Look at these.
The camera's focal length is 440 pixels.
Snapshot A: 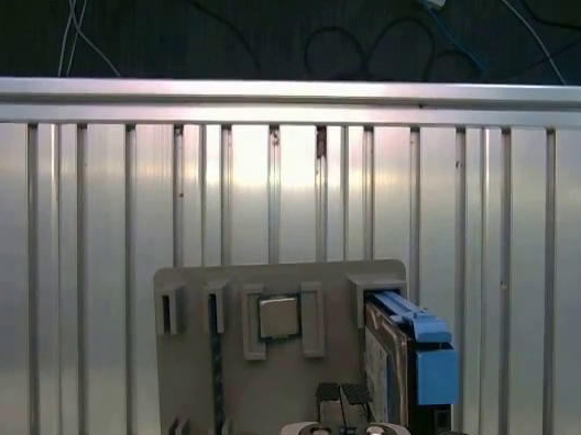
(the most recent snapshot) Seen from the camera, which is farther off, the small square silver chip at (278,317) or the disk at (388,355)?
The small square silver chip, it's more distant.
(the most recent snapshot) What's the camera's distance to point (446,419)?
It's roughly 8.2 inches from the lens.
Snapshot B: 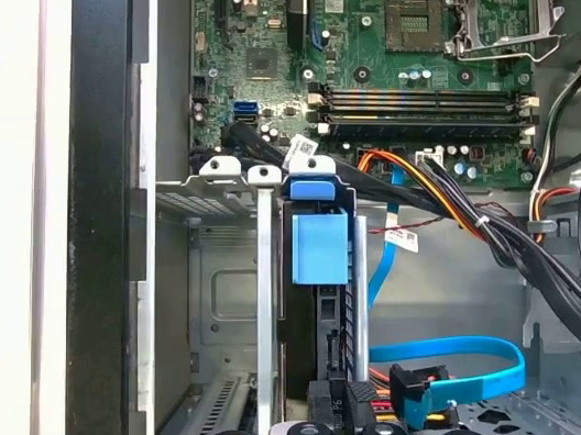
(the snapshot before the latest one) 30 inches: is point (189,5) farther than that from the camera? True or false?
True
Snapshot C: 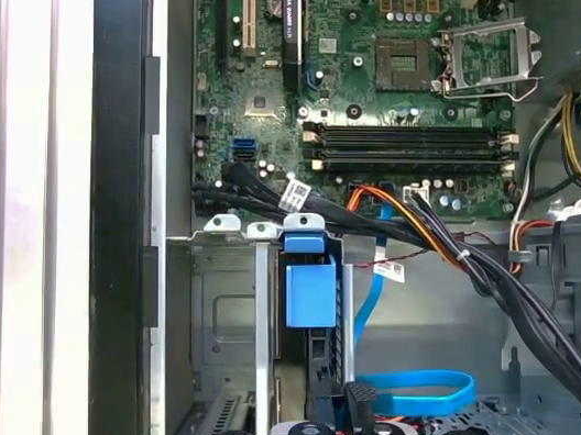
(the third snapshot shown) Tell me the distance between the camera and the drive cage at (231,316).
13.2 inches or so.
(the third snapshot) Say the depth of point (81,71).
Around 13.9 inches.
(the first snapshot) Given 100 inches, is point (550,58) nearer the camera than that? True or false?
True
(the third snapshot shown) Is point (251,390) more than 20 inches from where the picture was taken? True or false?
False
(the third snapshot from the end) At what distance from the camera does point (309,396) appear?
I'd estimate 13.9 inches.
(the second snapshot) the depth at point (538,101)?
Close to 12.6 inches.
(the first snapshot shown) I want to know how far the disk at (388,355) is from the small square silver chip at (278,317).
Straight line: 4.8 inches.
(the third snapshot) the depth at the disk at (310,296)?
Its depth is about 7.2 inches.
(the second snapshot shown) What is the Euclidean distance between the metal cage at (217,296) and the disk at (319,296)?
I'd say 6.4 inches.
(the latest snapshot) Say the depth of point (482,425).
It's roughly 11.6 inches from the lens.
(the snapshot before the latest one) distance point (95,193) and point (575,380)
I get 11.6 inches.
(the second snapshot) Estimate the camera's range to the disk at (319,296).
Somewhere near 6.6 inches.
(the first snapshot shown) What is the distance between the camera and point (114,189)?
14.6 inches.
